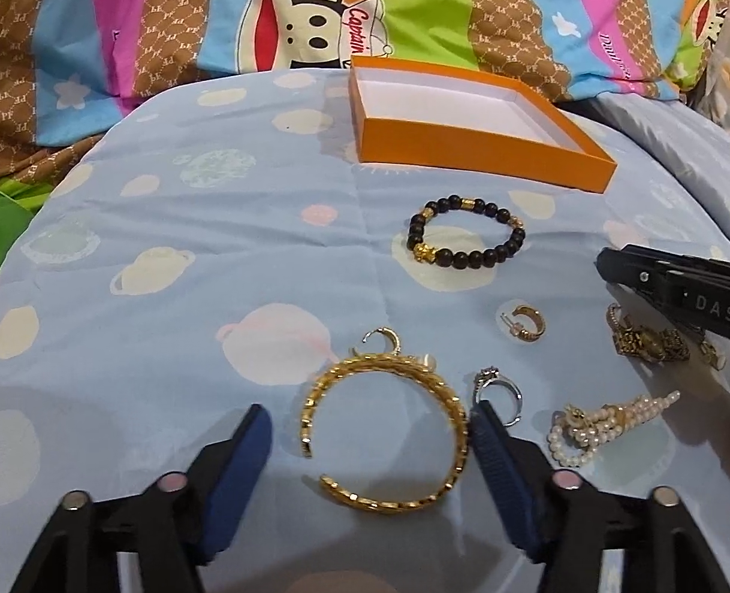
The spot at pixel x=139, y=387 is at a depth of 12.2 centimetres.
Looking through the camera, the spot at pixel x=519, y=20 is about 43.6 centimetres away.
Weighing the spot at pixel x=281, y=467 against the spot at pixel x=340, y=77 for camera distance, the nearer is the spot at pixel x=281, y=467.
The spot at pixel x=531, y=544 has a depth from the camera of 6.0 centimetres.
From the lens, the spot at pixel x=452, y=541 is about 9.8 centimetres away.
